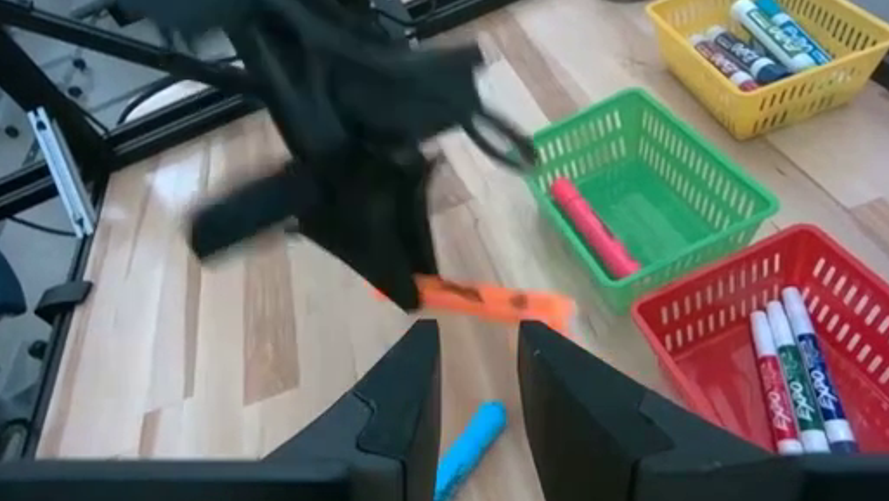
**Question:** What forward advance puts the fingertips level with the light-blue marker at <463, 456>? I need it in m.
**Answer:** 0.166 m.

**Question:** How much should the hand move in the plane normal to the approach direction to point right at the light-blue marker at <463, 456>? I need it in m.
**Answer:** 0.011 m right, 0.176 m down.

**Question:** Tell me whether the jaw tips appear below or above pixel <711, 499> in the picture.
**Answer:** Above.

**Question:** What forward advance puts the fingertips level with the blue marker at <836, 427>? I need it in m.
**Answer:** 0.132 m.

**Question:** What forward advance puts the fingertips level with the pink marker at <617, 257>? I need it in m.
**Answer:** 0.250 m.

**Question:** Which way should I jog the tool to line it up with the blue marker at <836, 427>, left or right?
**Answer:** Right.

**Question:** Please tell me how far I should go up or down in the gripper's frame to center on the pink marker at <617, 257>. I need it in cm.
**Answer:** 8.5 cm down.

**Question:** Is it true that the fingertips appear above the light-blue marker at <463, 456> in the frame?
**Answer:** Yes.

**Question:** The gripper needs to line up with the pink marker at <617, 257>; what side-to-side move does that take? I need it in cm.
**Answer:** 11.6 cm right.

